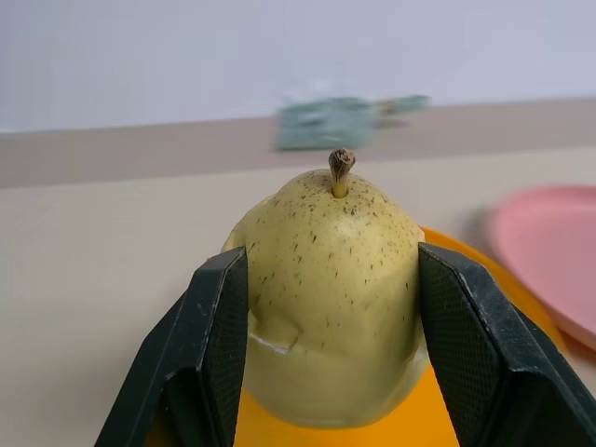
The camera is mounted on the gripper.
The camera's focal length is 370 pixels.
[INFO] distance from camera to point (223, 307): 73 mm
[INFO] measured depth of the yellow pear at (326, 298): 86 mm
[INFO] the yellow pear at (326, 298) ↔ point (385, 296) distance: 14 mm
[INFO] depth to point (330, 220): 91 mm
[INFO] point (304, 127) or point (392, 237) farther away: point (304, 127)
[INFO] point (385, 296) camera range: 87 mm
